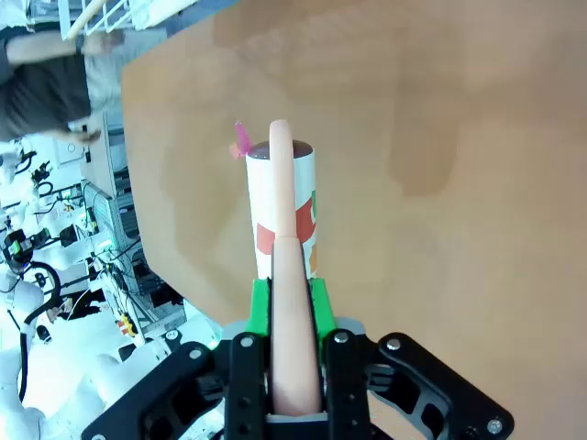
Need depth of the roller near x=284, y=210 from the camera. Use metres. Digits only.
0.19

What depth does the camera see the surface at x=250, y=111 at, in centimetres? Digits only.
44

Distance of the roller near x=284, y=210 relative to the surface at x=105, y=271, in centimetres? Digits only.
235

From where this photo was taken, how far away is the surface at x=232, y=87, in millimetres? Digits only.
458

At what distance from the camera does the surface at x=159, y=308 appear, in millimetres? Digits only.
2008

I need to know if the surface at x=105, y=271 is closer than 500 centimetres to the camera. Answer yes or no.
Yes

